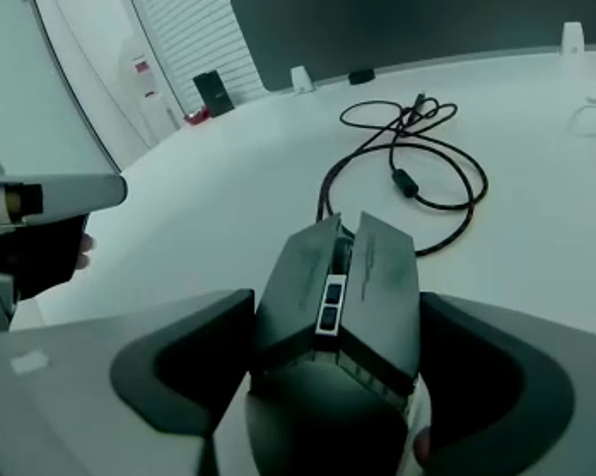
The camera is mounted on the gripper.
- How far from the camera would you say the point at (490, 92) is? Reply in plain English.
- The estimated depth of the point at (490, 92) from the camera is 223 millimeters.
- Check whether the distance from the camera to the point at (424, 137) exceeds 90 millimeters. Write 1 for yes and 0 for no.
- 1
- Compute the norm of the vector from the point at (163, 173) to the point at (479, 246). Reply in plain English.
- A string stretched from the point at (163, 173) to the point at (479, 246) would measure 473 millimeters.
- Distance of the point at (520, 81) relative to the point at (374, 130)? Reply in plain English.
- Straight-line distance, the point at (374, 130) to the point at (520, 81): 219 millimeters.
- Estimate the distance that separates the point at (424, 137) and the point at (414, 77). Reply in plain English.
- A straight line from the point at (424, 137) to the point at (414, 77) would be 238 millimeters long.
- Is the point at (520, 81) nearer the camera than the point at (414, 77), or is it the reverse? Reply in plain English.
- Depth-wise, of the point at (520, 81) and the point at (414, 77), the nearer is the point at (520, 81).
